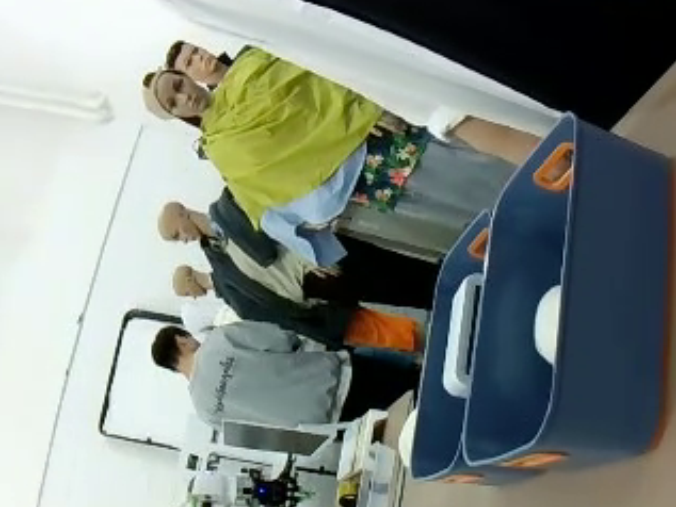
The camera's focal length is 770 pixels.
| measured depth of the surface at (82, 488) (metres) | 4.75 |
| measured depth of the surface at (389, 137) (metres) | 2.28 |
| measured depth of the surface at (99, 7) (metres) | 4.85 |
